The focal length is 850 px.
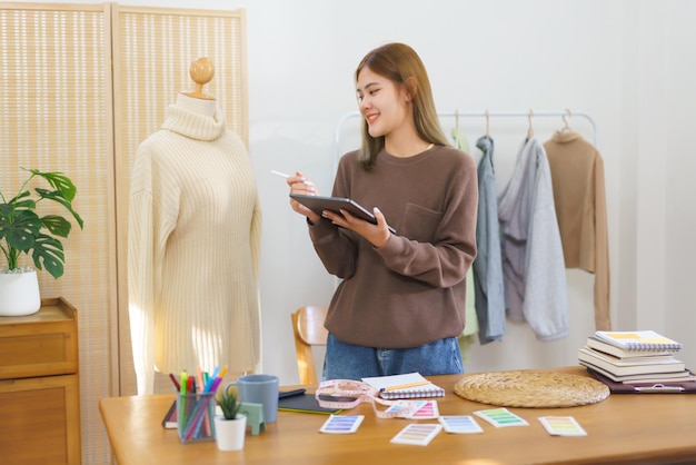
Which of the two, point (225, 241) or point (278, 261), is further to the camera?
point (278, 261)

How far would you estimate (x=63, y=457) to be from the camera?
3.14 m

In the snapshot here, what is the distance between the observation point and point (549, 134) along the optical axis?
13.9ft

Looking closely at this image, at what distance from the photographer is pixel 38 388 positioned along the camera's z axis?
3.09 meters

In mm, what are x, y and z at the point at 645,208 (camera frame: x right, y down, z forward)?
(1483, -119, 4250)

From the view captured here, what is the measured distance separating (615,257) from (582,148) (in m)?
0.75

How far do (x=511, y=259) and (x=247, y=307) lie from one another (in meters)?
1.53

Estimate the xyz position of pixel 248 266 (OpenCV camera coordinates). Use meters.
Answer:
(-0.34, 0.12, 2.95)

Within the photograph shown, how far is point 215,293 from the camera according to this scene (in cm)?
279

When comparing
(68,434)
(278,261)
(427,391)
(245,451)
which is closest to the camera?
(245,451)

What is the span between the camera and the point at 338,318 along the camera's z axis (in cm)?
242

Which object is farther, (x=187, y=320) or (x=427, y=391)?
(x=187, y=320)

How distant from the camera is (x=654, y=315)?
4.25m

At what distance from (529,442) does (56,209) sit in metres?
2.32

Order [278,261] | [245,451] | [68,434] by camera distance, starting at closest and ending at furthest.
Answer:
[245,451] < [68,434] < [278,261]

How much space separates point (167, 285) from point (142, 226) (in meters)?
0.21

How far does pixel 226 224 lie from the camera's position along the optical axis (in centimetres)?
281

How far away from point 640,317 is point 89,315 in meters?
2.67

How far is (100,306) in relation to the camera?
3.46 meters

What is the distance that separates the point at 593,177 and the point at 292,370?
1642 millimetres

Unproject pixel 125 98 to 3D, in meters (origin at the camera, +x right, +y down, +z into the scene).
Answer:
(-0.90, -0.54, 3.46)

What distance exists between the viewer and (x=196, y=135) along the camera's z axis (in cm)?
283

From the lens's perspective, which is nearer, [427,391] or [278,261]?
[427,391]
